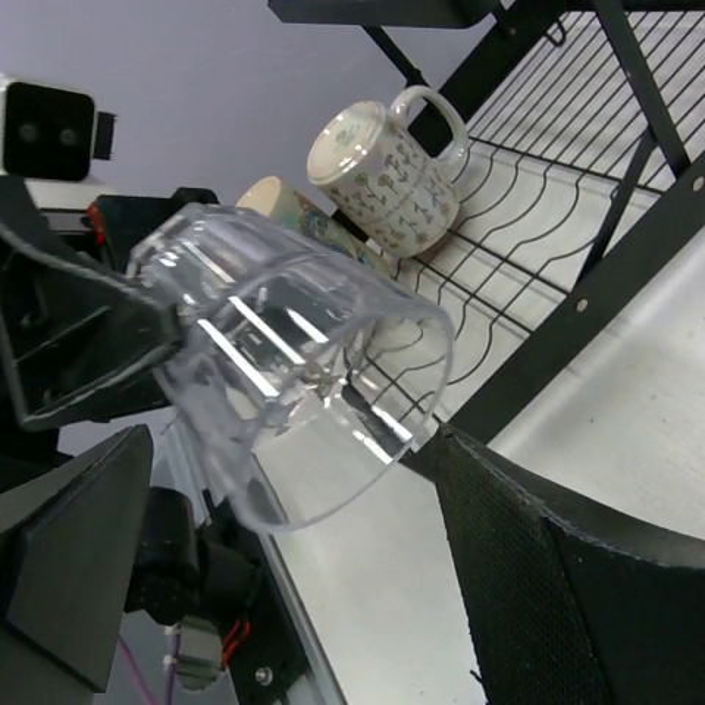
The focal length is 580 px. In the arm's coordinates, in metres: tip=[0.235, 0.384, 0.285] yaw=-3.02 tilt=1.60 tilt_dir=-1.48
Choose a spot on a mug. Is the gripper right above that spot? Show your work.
Mug: at (367, 162)
Going straight down, the gripper lands at: (650, 652)
Offset right in the picture ≈ -0.031 m
Offset up in the picture ≈ 0.338 m
Picture right, in the arm's axes = (cos(yaw), sin(yaw)) = (cos(-3.02), sin(-3.02)) = (-0.993, -0.121)
Picture up, in the arm's axes = (-sin(yaw), cos(yaw)) = (0.121, -0.993)
Move = offset right × picture right + offset up × picture up = -0.031 × (-0.993, -0.121) + 0.338 × (0.121, -0.993) = (0.072, -0.332) m
Target = tip + move = (0.235, 0.384) + (0.072, -0.332) = (0.307, 0.052) m
Length of the move = √(0.072² + (-0.332)²) = 0.340 m
Lined up (within 0.02 m)? 0.340 ≥ 0.02, so no
